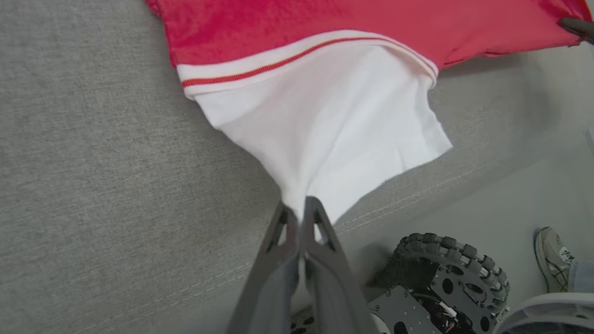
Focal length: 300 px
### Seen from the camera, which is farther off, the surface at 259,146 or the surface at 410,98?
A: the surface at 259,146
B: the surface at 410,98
B: the surface at 410,98

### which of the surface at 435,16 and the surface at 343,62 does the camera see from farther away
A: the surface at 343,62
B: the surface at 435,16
B: the surface at 435,16

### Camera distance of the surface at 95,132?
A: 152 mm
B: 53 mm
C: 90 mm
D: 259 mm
A: 152 mm

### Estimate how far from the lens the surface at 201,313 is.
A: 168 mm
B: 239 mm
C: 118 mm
A: 168 mm

